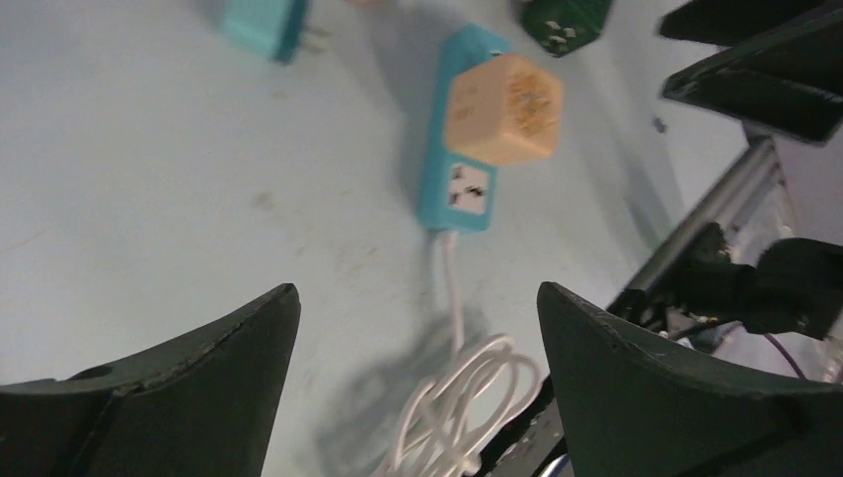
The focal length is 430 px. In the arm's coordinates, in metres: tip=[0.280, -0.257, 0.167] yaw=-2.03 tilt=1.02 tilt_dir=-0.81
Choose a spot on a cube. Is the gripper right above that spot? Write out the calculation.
Cube: at (504, 99)
Going straight down, the gripper lands at: (303, 275)
Error right in the image ≈ 0.098 m
Error up in the image ≈ 0.109 m
Image right, in the arm's axes = (cos(yaw), sin(yaw)) = (cos(-2.03), sin(-2.03)) = (-0.443, -0.896)
Image up, in the arm's axes = (-sin(yaw), cos(yaw)) = (0.896, -0.443)
Move = error right * image right + error up * image up = 0.098 * (-0.443, -0.896) + 0.109 * (0.896, -0.443) = (0.054, -0.136) m
Goal = tip + move = (0.280, -0.257) + (0.054, -0.136) = (0.334, -0.393) m
Length of the move = sqrt(0.054^2 + (-0.136)^2) = 0.146 m
Lined up (within 0.02 m)? 0.146 >= 0.02, so no
